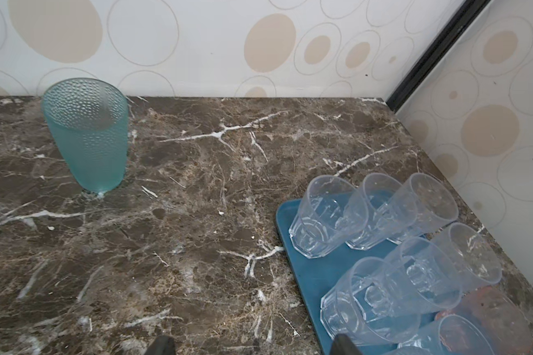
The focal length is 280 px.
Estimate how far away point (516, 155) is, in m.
0.571
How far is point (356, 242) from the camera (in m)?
0.413
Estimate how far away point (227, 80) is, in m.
0.550
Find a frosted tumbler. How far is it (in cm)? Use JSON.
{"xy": [85, 107], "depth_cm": 31.9}
